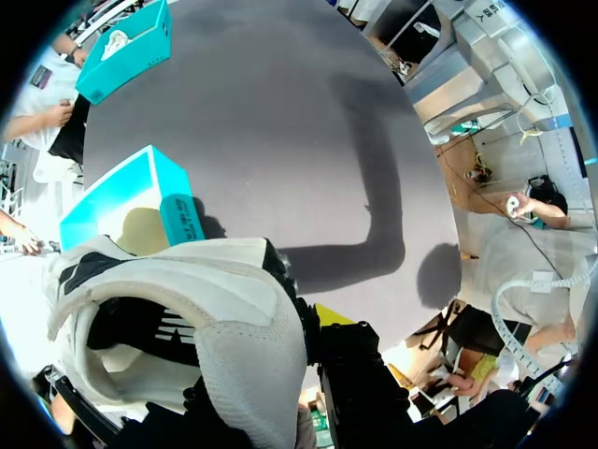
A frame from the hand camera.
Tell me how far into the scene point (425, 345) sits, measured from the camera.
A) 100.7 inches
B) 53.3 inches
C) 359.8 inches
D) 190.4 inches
B
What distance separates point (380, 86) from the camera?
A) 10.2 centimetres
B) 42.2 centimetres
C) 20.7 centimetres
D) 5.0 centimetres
B
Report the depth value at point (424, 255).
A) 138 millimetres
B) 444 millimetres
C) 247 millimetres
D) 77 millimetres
B
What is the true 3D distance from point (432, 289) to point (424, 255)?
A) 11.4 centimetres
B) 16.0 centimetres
A
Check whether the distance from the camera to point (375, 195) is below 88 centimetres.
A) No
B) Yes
B
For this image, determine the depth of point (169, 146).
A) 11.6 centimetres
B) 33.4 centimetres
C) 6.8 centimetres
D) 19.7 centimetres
B
